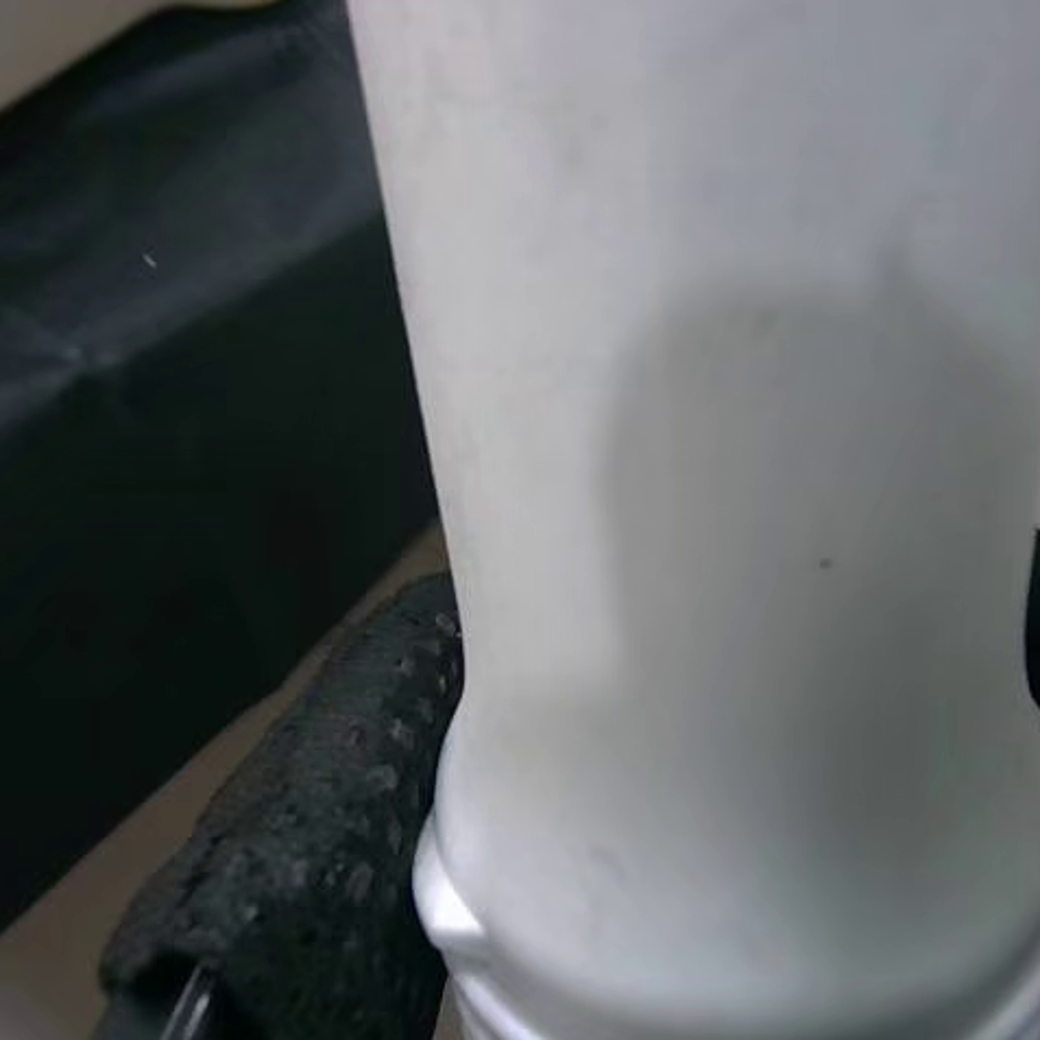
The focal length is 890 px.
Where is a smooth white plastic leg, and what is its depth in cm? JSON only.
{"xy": [729, 249], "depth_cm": 5.3}
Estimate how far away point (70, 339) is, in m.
0.171
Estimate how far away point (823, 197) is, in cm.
5.3
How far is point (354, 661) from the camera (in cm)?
7.0
